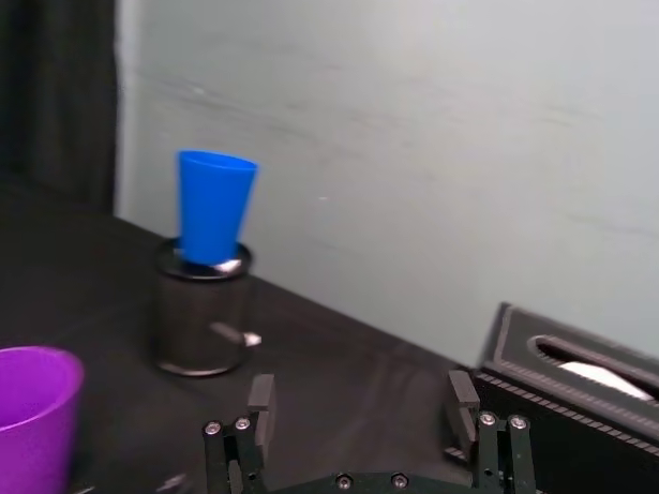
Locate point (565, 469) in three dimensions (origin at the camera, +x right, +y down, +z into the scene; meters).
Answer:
(0.163, 0.155, 0.289)

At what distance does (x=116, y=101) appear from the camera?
910mm

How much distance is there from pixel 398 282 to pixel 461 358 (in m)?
0.18

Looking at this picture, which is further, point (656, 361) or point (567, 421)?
point (656, 361)

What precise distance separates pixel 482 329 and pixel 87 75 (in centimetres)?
92.7

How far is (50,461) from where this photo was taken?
0.21 metres

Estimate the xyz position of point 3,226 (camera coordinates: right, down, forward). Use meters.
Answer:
(-0.421, -0.026, 0.541)

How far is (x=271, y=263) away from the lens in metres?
0.91

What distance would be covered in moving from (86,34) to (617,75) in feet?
3.07

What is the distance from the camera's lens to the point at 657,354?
2.125 ft

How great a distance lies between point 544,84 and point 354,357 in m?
0.49

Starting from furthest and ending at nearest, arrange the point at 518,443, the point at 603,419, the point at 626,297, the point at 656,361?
the point at 626,297 → the point at 656,361 → the point at 603,419 → the point at 518,443

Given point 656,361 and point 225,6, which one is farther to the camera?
point 225,6

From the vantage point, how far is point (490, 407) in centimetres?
30.0

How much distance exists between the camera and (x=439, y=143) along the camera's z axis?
700 mm

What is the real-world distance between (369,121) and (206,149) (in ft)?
1.22

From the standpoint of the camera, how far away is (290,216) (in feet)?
2.81

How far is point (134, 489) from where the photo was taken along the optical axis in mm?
255

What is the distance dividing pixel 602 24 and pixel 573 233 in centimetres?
29.4

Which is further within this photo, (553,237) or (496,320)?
(553,237)

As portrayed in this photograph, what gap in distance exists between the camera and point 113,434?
288 millimetres

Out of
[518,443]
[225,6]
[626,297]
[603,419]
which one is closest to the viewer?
[518,443]

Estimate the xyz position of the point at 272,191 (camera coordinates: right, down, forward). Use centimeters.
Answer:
(-11.5, -11.3, 86.1)
